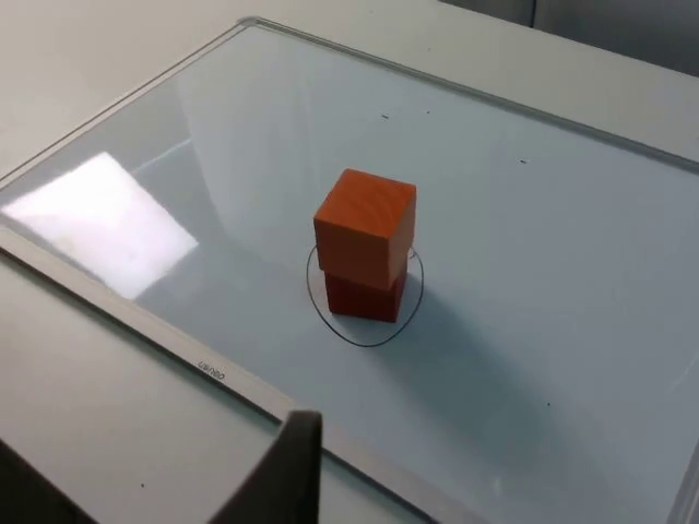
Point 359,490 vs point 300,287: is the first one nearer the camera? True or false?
True
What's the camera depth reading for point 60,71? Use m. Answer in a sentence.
Point 60,71 sits about 0.712 metres away.
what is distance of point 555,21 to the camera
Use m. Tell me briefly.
0.801 metres.
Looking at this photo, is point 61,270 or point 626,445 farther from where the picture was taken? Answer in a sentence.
That's point 61,270.
